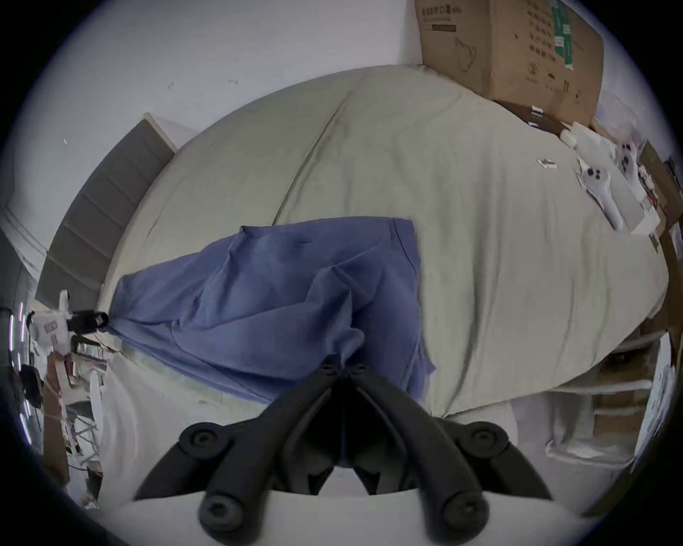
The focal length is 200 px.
Q1. distance from camera to the spot at pixel <282, 243>?
A1. ~192 mm

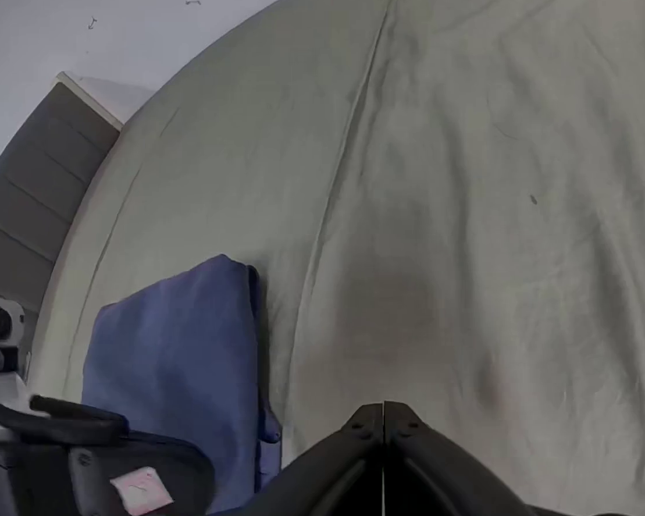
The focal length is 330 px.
Q2. distance from camera to the spot at pixel <576, 511>?
A2. ~79 mm

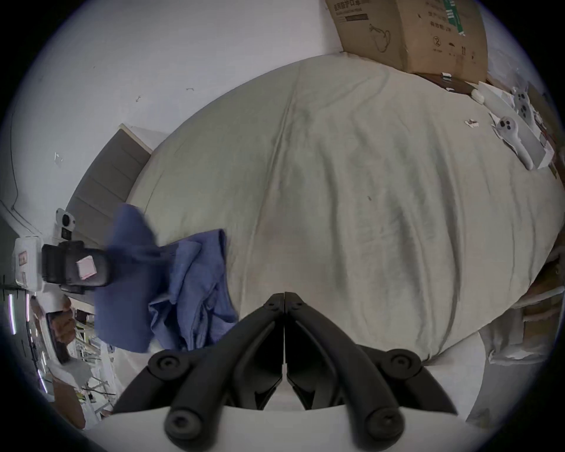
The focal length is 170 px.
Q3. distance from camera to the spot at pixel <399, 189>?
A3. ~156 mm

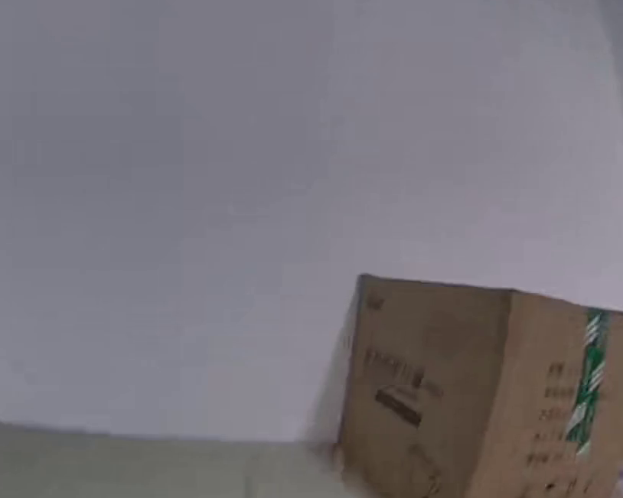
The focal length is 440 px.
Q4. distance from camera to the spot at pixel <511, 150>?
A4. ~1493 mm

